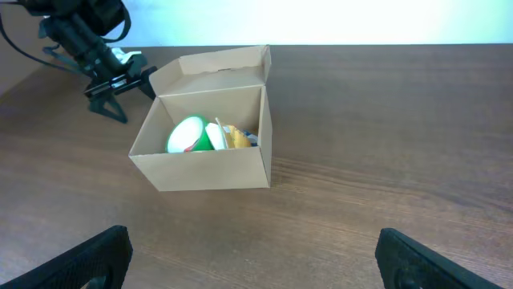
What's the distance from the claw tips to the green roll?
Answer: approx. 13.5 in
